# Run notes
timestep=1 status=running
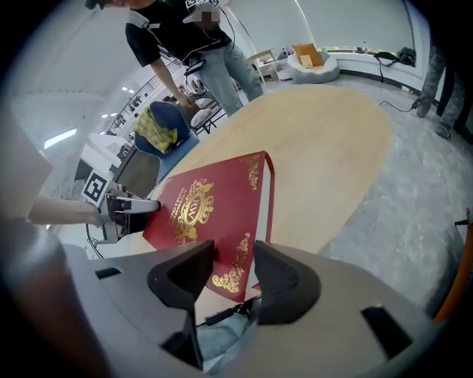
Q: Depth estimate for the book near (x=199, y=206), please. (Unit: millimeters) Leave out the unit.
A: 142
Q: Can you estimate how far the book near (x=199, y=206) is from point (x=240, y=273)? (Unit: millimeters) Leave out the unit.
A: 93
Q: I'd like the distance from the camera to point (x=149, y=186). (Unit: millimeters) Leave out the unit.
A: 1517
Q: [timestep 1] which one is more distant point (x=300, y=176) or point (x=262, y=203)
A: point (x=300, y=176)
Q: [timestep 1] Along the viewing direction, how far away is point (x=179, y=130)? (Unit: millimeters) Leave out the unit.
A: 798
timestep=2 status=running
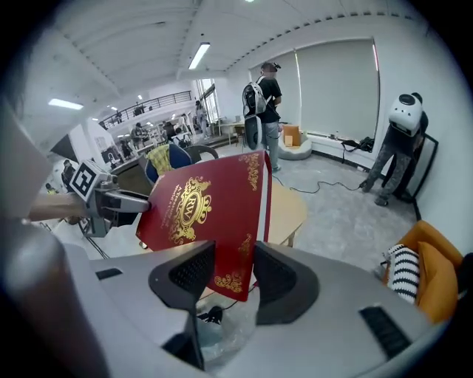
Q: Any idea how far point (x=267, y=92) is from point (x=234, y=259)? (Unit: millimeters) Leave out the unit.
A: 2071
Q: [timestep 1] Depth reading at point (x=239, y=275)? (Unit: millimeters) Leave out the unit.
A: 94
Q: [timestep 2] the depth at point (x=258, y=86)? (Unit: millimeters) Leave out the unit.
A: 1345
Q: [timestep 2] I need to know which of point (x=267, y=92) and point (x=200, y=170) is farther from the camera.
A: point (x=267, y=92)
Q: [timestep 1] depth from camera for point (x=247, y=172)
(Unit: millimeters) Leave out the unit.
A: 136
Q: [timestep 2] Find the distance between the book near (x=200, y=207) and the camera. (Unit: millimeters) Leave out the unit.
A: 139
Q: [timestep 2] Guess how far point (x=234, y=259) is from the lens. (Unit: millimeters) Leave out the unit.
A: 108
